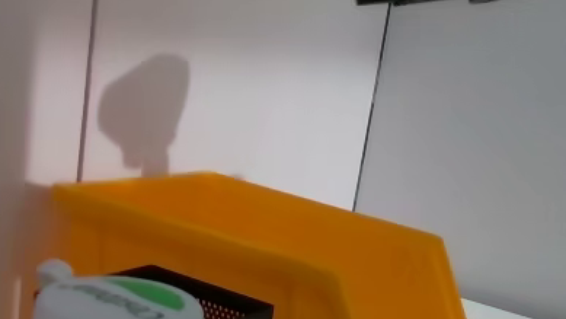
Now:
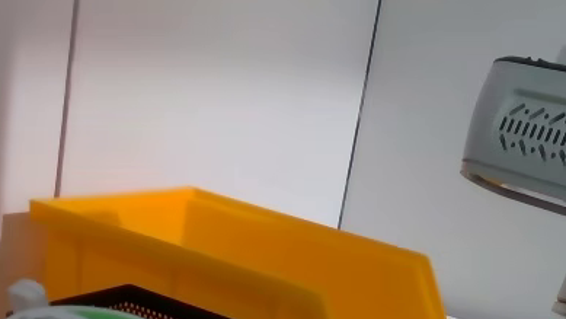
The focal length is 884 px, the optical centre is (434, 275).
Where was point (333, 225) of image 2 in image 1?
[348, 207]
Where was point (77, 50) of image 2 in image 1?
[97, 36]
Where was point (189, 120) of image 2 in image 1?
[206, 105]
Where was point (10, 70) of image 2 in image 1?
[32, 57]
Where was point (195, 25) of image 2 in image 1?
[211, 11]
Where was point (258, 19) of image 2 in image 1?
[272, 4]
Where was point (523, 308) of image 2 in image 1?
[536, 289]
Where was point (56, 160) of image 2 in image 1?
[77, 145]
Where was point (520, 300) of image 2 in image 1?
[533, 282]
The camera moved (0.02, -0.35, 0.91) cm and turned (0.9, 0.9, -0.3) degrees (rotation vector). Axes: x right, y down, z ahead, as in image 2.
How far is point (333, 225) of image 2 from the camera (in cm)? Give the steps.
Same point in image 1: (348, 207)
Lens distortion: small
With the camera's turn undone = (348, 207) rotated by (-0.9, -0.9, 0.3) degrees = (334, 220)
Disparity in y = 220 - 225 = -5 px, too small to triangulate
Estimated depth: about 90.6 cm
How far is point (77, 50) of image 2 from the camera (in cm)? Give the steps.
Same point in image 1: (97, 36)
Lens distortion: small
With the camera's turn undone = (97, 36) rotated by (-0.9, -0.9, 0.3) degrees = (84, 48)
Disparity in x = 84 - 77 = 7 px, too small to triangulate
Estimated depth: about 51.0 cm
